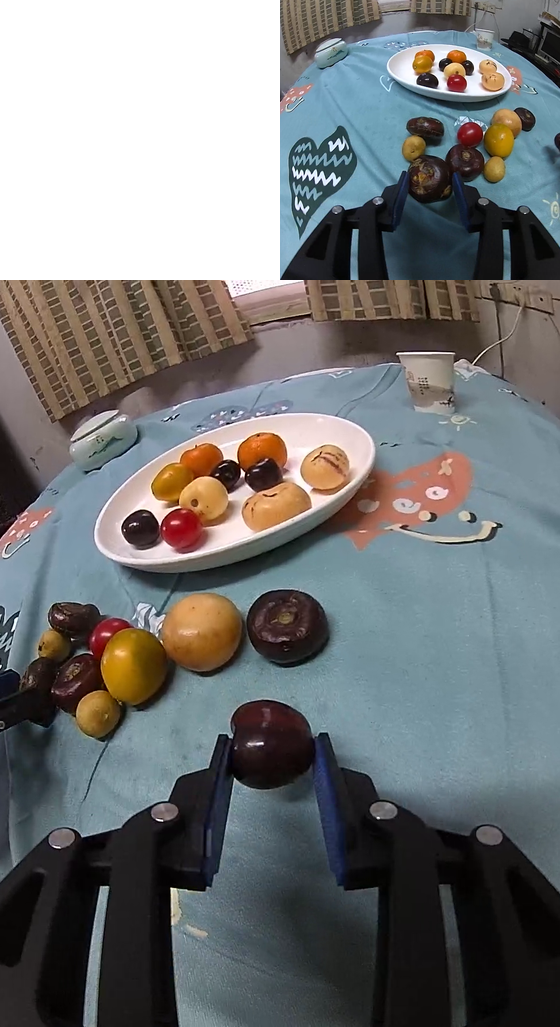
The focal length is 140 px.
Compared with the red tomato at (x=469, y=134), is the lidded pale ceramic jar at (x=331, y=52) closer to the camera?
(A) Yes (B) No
(B) No
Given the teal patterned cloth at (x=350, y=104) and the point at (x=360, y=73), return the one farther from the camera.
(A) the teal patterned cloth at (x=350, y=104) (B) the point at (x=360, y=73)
(B) the point at (x=360, y=73)
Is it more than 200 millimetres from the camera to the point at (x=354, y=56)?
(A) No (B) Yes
(B) Yes
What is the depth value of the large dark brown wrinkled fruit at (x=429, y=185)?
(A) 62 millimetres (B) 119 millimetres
(B) 119 millimetres
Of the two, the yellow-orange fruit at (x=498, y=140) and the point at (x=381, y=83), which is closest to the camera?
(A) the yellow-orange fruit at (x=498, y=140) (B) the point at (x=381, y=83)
(A) the yellow-orange fruit at (x=498, y=140)
